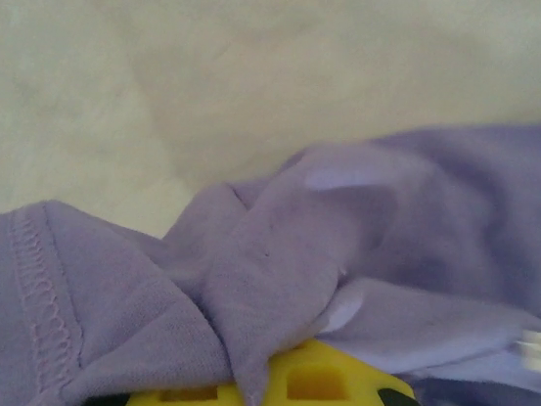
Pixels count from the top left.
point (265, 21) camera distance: 32.7cm.
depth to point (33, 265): 9.7cm.
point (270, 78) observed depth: 31.4cm.
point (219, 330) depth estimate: 7.9cm.
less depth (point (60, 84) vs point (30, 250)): Point (30, 250).
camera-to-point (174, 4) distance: 32.1cm.
